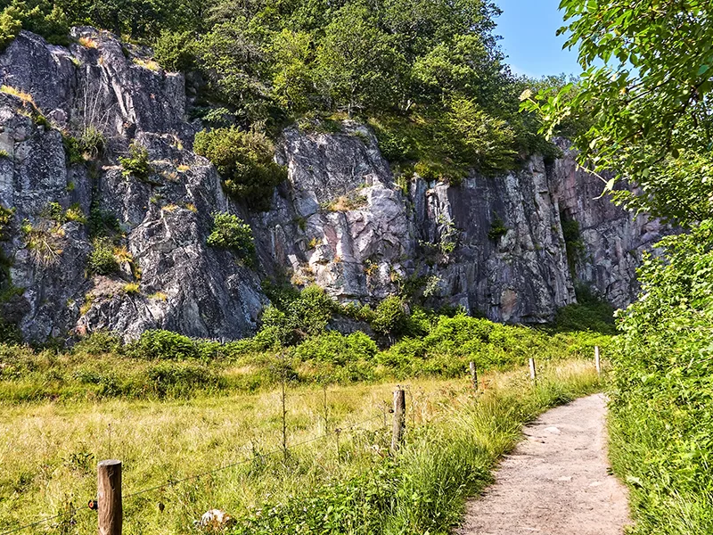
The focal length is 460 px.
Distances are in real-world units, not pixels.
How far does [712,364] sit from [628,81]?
3.04 meters

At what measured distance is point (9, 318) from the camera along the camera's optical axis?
18.4m

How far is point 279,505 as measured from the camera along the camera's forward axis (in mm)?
4729

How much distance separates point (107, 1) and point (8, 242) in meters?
21.2

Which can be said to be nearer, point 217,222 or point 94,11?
point 217,222

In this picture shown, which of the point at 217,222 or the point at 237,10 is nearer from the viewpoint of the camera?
the point at 217,222

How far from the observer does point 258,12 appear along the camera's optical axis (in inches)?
1682

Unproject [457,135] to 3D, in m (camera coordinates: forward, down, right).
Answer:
(34.88, -9.75, 7.36)

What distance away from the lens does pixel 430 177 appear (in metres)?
32.9

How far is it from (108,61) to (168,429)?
87.5 feet

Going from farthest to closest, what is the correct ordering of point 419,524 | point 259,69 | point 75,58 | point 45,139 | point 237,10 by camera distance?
1. point 237,10
2. point 259,69
3. point 75,58
4. point 45,139
5. point 419,524

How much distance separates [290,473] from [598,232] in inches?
1724

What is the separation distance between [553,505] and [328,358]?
1621 centimetres

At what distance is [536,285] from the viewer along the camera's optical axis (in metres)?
34.8

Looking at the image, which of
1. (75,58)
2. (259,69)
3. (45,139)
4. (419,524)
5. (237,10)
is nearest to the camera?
(419,524)

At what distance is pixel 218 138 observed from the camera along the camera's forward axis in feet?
89.5

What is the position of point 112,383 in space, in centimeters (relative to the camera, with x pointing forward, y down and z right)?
(1595, 424, -891)

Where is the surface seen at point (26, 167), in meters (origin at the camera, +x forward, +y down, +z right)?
(21.83, -5.09, -16.79)

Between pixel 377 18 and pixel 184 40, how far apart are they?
17.5 meters

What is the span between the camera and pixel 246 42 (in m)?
33.7

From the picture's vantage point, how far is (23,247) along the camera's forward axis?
2019 cm

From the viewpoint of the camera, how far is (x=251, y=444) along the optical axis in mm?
8559

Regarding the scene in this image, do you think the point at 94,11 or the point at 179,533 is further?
the point at 94,11
